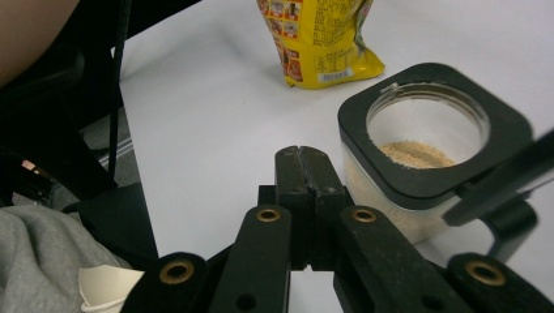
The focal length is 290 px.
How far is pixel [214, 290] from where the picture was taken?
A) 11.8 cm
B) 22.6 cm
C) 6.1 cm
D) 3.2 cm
C
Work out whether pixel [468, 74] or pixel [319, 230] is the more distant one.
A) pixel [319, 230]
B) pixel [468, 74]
B
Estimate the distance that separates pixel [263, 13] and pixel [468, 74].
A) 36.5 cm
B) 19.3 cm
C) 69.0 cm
B
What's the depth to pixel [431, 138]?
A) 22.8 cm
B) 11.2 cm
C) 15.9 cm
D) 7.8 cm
A
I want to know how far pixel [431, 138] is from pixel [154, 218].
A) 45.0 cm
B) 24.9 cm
B
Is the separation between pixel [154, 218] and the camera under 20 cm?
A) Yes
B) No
B
